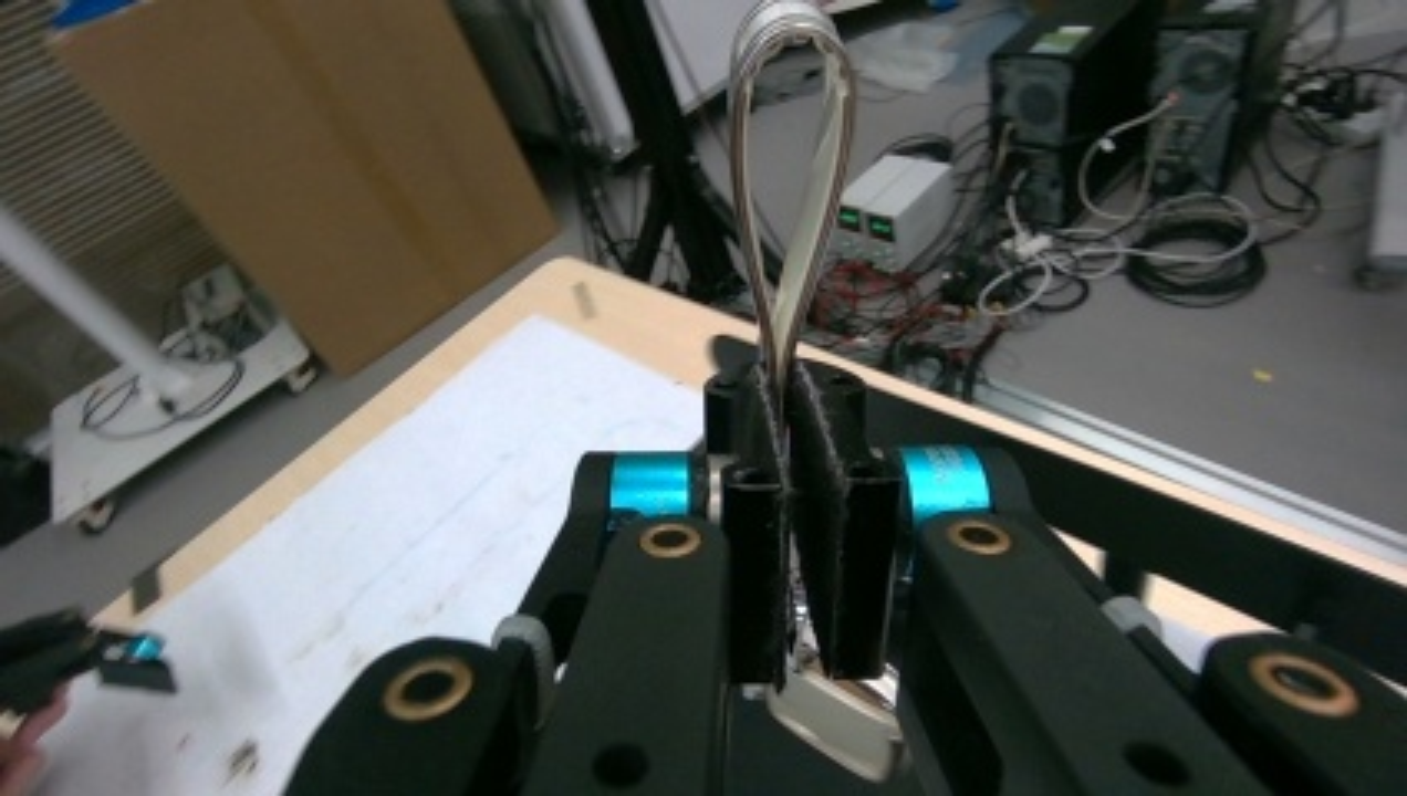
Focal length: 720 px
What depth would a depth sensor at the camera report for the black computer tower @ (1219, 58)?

Approximately 121.2 cm.

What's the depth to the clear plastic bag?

Somewhere near 209.2 cm.

